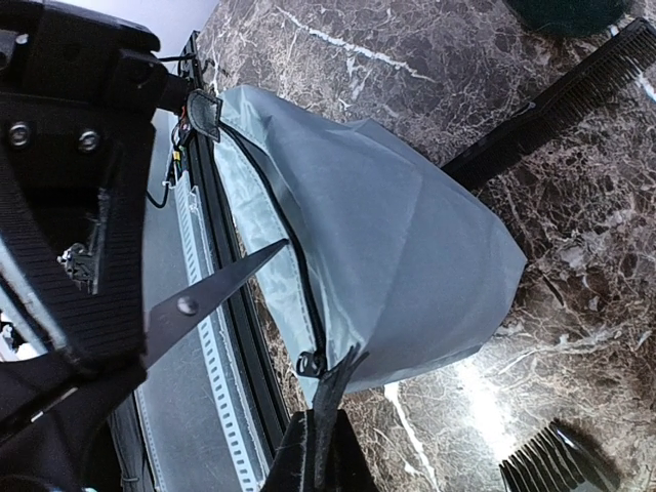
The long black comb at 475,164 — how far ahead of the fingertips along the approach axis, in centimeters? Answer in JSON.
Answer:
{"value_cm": 12.0}
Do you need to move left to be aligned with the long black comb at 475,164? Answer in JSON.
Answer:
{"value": false}
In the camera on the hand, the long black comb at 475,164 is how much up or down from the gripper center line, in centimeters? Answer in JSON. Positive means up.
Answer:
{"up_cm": 5.1}
